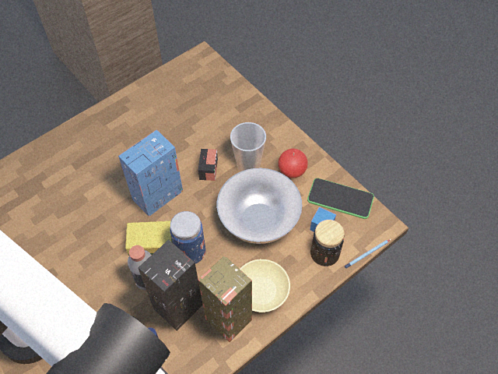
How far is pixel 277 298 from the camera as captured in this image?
1283 mm

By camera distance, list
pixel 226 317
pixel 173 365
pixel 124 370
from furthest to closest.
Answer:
pixel 173 365 → pixel 226 317 → pixel 124 370

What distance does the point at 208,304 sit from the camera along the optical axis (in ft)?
3.79

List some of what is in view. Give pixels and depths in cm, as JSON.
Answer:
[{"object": "box", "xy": [226, 298], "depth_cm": 107.3}, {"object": "jar", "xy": [327, 242], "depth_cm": 124.3}]

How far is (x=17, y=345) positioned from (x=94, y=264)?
229 mm

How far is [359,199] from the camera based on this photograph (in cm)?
141.0

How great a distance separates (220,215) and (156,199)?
15.5 centimetres

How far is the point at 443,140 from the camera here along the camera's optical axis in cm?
264.2

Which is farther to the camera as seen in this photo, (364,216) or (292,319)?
(364,216)

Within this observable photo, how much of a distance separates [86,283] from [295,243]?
1.514 feet

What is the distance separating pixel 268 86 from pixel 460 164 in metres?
0.92

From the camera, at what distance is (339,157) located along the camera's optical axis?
259.7 cm

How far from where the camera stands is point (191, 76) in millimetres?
1622

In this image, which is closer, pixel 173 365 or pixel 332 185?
pixel 173 365

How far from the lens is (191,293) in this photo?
118.6 centimetres

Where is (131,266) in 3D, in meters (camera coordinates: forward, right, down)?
(1.220, -0.234, 0.158)

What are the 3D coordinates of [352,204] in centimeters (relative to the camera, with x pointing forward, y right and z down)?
(140.2, 23.9, 4.0)

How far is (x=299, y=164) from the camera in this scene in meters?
1.40
